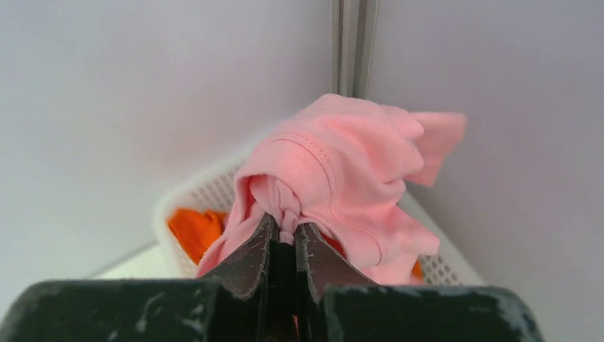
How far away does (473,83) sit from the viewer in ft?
0.79

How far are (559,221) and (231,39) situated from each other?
0.29 m

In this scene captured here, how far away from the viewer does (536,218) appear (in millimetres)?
249

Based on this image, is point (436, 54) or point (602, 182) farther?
point (436, 54)

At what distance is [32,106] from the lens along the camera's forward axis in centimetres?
24.3

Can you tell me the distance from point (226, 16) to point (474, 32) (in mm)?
186

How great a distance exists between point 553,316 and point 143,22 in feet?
1.34

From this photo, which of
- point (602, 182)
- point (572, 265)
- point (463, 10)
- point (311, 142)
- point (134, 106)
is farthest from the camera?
point (134, 106)

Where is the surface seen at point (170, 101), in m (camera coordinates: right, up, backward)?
(-0.122, 0.064, -0.306)

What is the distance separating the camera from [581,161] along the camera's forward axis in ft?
0.65

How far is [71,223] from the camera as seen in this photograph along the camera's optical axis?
36.0 centimetres

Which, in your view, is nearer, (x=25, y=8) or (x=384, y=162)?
(x=384, y=162)

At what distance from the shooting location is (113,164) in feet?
1.08

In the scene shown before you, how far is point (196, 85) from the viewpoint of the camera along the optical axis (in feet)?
1.01

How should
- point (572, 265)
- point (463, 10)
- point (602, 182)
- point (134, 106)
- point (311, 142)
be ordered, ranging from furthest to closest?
point (134, 106) > point (572, 265) > point (463, 10) > point (602, 182) > point (311, 142)

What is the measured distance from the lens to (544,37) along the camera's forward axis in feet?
0.59

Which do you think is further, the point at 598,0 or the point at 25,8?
the point at 25,8

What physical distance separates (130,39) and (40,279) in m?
0.35

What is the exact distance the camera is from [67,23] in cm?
21.4

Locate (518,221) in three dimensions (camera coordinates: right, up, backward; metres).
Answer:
(0.175, -0.041, -0.267)

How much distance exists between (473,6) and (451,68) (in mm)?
50

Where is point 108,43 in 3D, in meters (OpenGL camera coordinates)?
(-0.140, 0.093, -0.237)

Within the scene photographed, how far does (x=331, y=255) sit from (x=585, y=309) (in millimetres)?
271
